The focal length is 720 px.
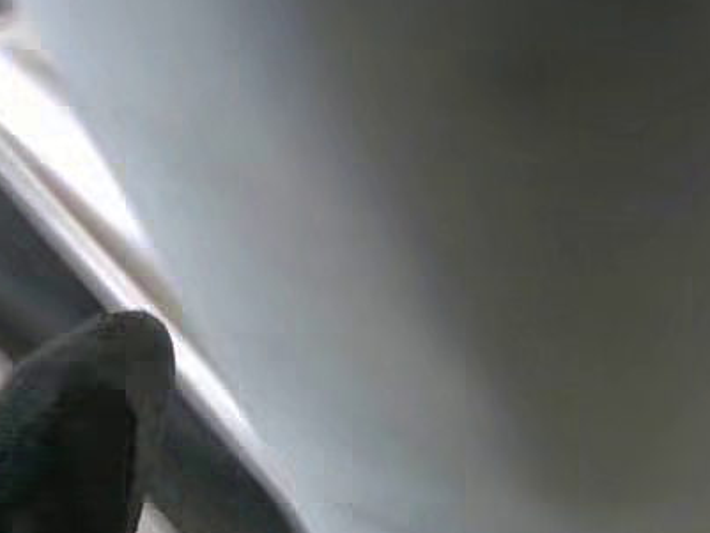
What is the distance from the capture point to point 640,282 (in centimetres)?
4.3

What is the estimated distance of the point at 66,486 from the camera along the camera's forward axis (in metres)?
0.07

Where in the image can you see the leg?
(493,215)

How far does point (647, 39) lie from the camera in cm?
3.5

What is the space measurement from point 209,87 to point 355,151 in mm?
21

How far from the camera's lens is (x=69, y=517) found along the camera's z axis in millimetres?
70

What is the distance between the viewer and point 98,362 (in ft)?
0.25

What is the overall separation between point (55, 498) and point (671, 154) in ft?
0.20

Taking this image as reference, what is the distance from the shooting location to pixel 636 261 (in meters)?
0.04

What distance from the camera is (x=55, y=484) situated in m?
0.07

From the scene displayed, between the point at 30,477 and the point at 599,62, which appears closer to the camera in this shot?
the point at 599,62

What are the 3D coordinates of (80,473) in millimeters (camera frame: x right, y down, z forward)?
(-27, 20, 72)

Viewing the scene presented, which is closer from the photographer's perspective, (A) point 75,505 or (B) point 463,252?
(B) point 463,252

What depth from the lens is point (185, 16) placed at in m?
0.06

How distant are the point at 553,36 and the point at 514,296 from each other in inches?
0.63

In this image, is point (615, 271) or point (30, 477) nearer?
point (615, 271)

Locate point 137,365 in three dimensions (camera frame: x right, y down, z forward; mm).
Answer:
(-24, 11, 82)
